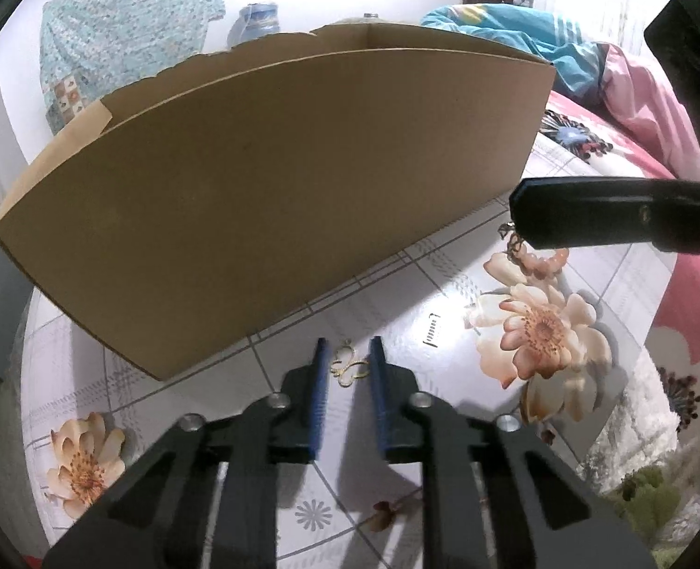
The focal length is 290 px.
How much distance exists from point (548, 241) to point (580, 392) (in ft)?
0.351

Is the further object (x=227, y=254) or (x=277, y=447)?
(x=227, y=254)

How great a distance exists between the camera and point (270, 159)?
7.5 centimetres

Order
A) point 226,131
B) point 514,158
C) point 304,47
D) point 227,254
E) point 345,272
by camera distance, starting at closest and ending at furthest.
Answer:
point 226,131, point 227,254, point 345,272, point 514,158, point 304,47

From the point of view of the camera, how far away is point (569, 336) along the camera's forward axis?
0.128m

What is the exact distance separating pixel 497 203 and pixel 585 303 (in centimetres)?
10.0

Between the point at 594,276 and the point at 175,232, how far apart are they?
242 millimetres

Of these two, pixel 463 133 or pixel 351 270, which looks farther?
pixel 351 270

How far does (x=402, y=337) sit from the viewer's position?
0.135 metres

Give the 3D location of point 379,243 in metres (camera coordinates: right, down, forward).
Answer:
(0.015, -0.021, 0.144)

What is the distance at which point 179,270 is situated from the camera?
83 mm

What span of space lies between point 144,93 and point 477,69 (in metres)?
0.255

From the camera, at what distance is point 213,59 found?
175mm

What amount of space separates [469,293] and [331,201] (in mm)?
94

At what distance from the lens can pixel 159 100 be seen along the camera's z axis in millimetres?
173

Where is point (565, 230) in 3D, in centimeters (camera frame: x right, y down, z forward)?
(5.8, -1.4, 6.0)

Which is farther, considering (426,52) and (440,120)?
(440,120)

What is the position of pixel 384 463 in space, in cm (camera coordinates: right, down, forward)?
(1.4, 7.4, 10.1)

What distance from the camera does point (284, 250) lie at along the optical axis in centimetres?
10.7

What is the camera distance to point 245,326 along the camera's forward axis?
12.8 centimetres

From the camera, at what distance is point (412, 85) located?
0.259 feet

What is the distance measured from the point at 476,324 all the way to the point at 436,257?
0.048m

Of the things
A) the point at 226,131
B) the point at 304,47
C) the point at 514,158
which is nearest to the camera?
the point at 226,131
